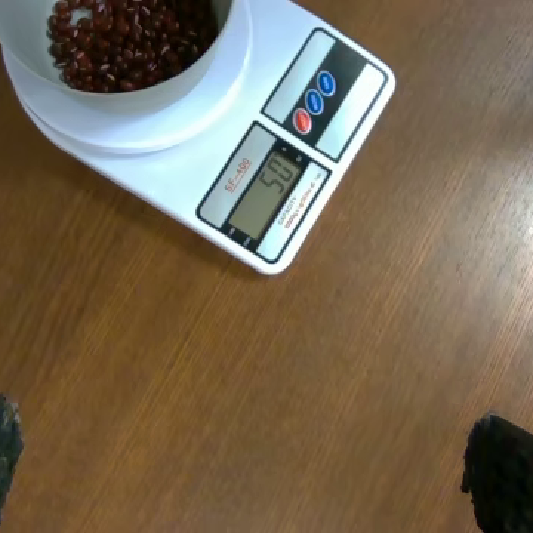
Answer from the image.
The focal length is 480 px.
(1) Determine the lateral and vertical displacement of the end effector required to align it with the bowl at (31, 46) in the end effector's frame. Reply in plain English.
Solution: It needs 115 mm to the left and 66 mm up.
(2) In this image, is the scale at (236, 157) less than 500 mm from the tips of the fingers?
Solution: yes
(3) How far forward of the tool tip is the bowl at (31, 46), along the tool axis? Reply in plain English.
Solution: About 206 mm along the axis.
